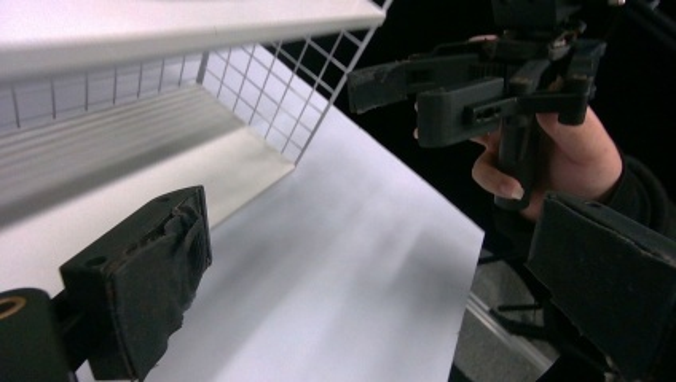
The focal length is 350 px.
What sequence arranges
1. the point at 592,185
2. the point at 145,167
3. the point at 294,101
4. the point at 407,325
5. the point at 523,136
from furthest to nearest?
the point at 294,101, the point at 407,325, the point at 145,167, the point at 592,185, the point at 523,136

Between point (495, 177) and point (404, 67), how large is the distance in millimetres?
96

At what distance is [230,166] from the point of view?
345 millimetres

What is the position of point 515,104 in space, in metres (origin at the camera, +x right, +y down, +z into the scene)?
(0.079, -0.039, 0.153)

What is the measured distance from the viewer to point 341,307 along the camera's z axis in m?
0.318

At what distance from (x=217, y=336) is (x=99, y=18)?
217 mm

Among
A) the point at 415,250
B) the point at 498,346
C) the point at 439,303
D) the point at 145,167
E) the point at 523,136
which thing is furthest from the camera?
the point at 498,346

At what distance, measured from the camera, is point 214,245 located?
295 millimetres

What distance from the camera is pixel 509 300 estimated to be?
1472 mm

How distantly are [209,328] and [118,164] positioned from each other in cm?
15.6

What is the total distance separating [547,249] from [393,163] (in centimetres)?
44.4

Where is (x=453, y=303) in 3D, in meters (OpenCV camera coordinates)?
(0.131, 0.127, 0.392)

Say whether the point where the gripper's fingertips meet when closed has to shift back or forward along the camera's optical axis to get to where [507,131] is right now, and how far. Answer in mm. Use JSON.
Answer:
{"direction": "forward", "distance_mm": 89}

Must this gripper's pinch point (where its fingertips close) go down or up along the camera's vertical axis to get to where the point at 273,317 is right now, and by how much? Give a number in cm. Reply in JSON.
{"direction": "down", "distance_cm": 9.5}

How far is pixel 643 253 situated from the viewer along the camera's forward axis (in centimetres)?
6.1

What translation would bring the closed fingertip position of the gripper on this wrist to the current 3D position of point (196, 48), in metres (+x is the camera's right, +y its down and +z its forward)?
(-0.064, -0.063, 0.019)

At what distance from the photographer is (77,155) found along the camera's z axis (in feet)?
0.901

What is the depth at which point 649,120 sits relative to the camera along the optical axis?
0.911 m

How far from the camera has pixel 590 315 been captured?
72 millimetres

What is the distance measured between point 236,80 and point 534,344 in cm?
148.6

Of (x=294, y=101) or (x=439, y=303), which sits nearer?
(x=439, y=303)

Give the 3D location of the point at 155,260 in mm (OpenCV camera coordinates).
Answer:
(-34, 13, 64)

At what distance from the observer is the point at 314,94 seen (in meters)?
0.540

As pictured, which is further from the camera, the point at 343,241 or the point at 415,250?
the point at 415,250

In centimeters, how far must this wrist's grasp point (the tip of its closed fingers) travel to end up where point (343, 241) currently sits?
26.2

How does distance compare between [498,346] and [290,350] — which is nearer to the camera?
[290,350]

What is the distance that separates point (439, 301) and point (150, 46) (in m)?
0.363
